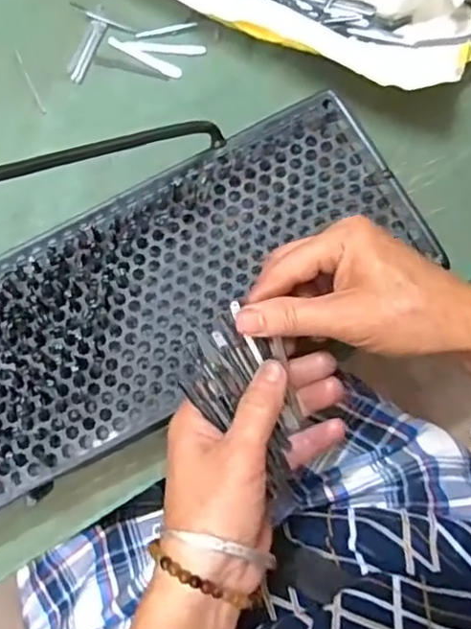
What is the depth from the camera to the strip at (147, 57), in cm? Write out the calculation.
Edges: (108, 37), (180, 77)
Real size parallel to the image plane: about 6.9 cm
Size in the image = sqrt((180 - 108)^2 + (77 - 37)^2) = 82 px
Focal length: about 600 px
Distance = focal length * real size / size in the image = 600 * 6.9 / 82 = 50.5 cm
